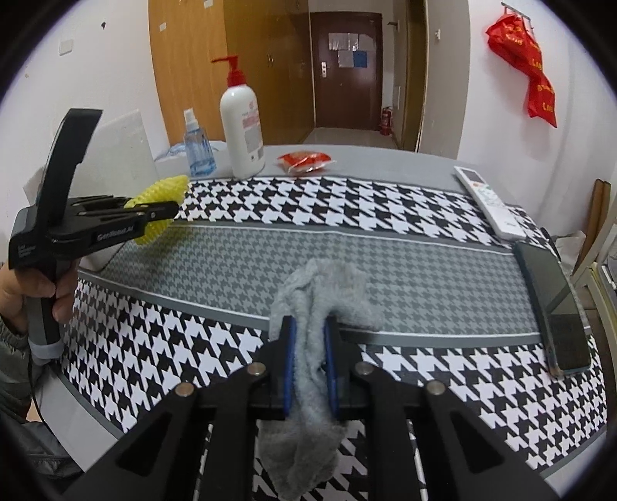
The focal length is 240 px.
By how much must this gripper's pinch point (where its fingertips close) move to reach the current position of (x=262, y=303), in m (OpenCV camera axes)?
(-0.037, -0.005, 0.049)

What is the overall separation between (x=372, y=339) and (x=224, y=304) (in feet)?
0.381

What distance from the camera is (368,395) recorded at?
0.221 ft

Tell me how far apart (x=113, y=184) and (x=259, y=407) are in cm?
31.7

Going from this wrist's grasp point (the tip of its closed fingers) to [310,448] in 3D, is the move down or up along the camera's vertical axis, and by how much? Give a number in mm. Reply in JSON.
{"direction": "down", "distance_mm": 45}

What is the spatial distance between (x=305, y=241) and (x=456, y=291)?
0.147 meters

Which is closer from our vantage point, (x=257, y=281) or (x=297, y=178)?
(x=257, y=281)

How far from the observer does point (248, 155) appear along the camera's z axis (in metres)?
0.317

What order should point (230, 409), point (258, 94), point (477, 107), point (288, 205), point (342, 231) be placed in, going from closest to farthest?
point (230, 409) < point (342, 231) < point (288, 205) < point (477, 107) < point (258, 94)

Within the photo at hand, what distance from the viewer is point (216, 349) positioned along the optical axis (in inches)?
5.95

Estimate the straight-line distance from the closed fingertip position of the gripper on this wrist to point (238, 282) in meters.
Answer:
0.092

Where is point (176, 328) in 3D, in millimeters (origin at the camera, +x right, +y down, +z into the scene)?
(-106, 53, 163)

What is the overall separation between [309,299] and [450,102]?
1.481 metres

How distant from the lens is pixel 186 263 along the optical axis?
215 millimetres

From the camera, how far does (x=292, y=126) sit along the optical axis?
89.19 inches

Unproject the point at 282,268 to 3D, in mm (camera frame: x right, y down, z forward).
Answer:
(-23, 5, 204)

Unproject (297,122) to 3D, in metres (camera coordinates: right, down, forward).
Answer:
(-0.129, -1.646, 2.439)

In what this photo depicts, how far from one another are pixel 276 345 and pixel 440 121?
65.41 inches

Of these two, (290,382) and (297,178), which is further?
(297,178)

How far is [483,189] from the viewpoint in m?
0.265

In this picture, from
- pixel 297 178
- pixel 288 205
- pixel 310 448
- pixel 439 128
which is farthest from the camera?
pixel 439 128

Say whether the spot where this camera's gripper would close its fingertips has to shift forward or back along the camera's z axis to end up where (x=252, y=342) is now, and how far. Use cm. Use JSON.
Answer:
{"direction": "forward", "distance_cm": 2.7}

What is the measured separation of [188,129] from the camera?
1.045 ft

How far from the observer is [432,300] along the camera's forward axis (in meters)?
0.170

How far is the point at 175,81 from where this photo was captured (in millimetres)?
996

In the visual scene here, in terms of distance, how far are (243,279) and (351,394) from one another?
148 millimetres

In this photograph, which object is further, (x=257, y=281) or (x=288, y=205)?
(x=288, y=205)
